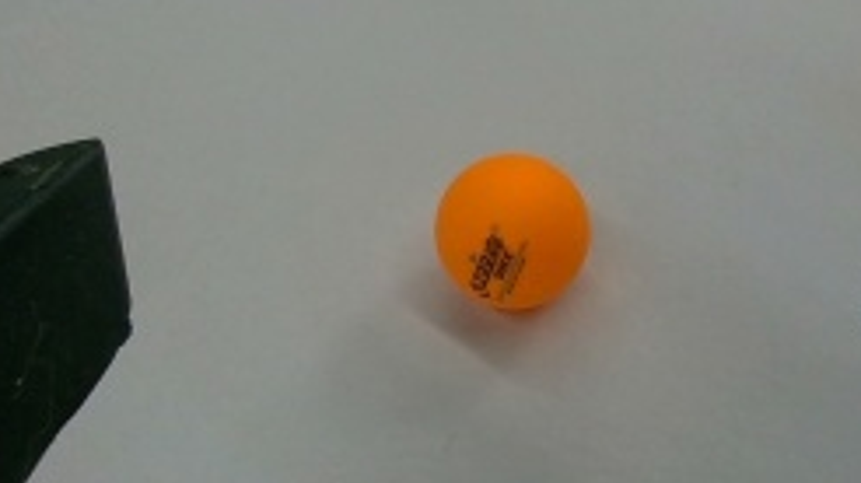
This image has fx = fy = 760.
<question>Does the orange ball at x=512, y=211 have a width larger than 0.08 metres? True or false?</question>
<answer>false</answer>
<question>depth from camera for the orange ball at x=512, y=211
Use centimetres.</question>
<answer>18.1</answer>
